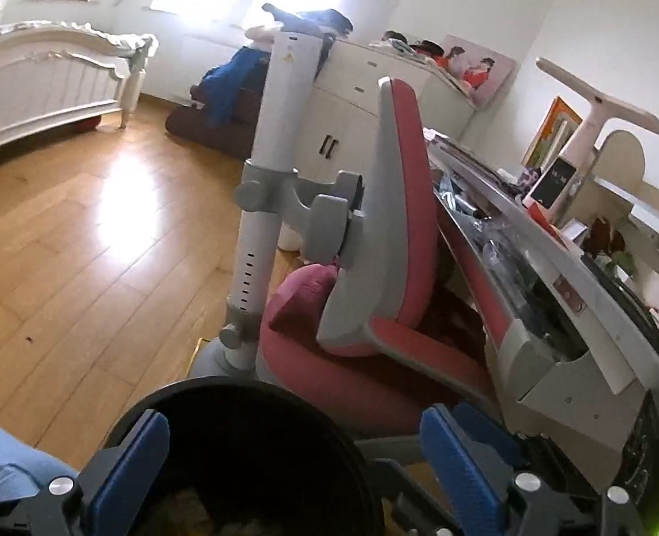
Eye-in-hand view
sensor-to-spot at <586, 220> distance ... 75.3 centimetres.
closer one (the spot at <213, 348>, the spot at <254, 416>) ... The spot at <254, 416>.
distance camera to the spot at <49, 513> ... 4.8 centimetres.
the spot at <140, 341> depth (from camera) ... 86.4 centimetres.
closer: the spot at <76, 358> or the spot at <411, 191> ... The spot at <411, 191>.
est. distance the spot at <586, 220> to the spot at <76, 358> ... 136.2 centimetres.
distance between the spot at <411, 191> and the spot at <49, 513> ... 40.5 centimetres.
